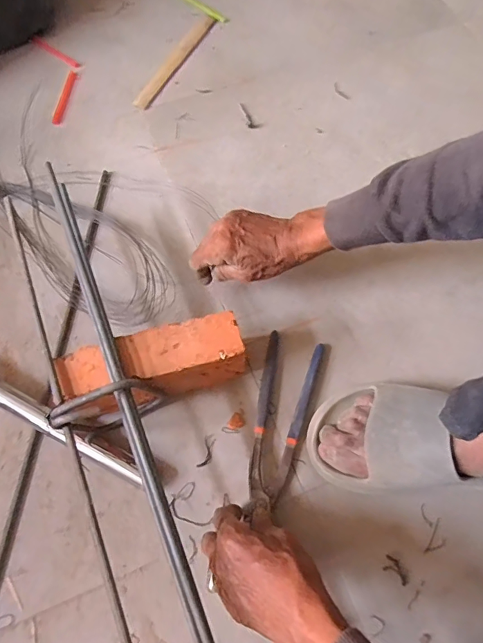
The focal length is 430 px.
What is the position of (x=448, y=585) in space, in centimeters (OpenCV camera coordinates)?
(21.3, 27.1, 44.0)

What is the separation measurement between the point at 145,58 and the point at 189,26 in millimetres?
96

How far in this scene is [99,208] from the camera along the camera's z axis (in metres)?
0.589

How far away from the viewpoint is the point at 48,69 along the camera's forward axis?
2.221ft

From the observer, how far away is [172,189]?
2.009 ft

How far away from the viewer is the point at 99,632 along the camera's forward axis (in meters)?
0.411

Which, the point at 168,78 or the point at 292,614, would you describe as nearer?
the point at 292,614

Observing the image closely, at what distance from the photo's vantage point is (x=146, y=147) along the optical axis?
2.113 ft

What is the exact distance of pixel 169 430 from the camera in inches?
19.39

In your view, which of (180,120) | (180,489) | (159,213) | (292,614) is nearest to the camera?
(292,614)

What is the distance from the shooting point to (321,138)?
2.146 feet

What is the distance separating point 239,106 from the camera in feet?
2.207

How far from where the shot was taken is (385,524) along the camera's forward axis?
45.6cm

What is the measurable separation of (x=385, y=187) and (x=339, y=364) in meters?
0.225

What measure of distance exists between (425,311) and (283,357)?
0.199 m

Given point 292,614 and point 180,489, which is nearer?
point 292,614

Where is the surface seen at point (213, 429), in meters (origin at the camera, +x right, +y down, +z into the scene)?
(-0.032, 0.124, 0.493)

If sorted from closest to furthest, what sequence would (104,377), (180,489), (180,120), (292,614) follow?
(292,614) → (104,377) → (180,489) → (180,120)

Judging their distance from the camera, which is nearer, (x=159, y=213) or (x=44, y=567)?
(x=44, y=567)

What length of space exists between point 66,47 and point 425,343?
72.8cm

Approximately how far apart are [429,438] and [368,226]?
219 millimetres

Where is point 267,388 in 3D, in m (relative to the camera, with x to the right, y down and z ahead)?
(0.031, 0.080, 0.513)

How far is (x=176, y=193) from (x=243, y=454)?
1.204 ft
